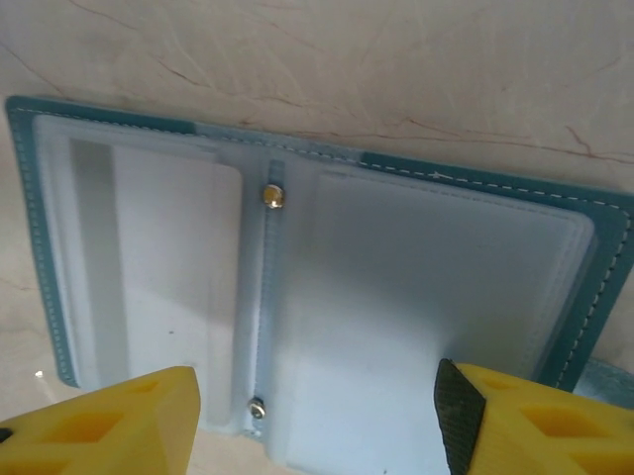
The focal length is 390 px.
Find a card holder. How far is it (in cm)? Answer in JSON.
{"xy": [318, 309], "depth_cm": 9.9}
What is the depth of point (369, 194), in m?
0.086
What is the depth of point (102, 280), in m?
0.116
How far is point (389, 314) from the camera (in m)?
0.094
